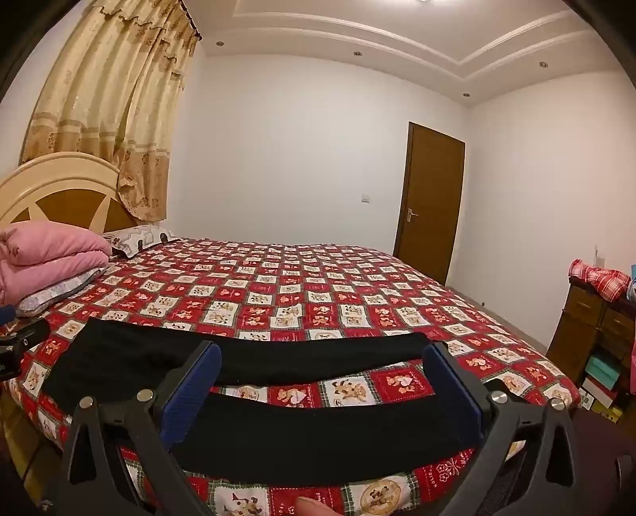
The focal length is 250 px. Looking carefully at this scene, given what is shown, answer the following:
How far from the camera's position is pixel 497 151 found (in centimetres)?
204.0

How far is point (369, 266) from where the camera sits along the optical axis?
1277 mm

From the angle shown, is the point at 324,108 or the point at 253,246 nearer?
the point at 253,246

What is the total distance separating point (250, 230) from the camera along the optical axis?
2.511 meters

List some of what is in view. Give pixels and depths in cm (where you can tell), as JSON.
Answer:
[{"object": "door", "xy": [429, 206], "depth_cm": 273.1}, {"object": "wooden drawer cabinet", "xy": [596, 320]}]

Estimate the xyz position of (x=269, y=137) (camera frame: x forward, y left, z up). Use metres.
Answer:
(2.273, 0.539, 1.426)

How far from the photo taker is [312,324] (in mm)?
632

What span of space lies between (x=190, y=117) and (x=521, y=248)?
375.1 cm

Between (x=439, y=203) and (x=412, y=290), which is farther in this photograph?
(x=439, y=203)

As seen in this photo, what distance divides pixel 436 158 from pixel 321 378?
3054mm

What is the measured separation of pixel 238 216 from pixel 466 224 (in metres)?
2.788

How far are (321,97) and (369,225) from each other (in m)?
1.599

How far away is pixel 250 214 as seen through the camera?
2.466 metres

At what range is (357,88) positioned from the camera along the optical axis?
2226mm

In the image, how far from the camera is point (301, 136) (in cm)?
232.0

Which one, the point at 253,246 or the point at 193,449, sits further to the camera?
the point at 253,246

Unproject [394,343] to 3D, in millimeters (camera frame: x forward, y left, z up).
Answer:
(519, -169, -160)

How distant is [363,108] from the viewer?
7.579 feet
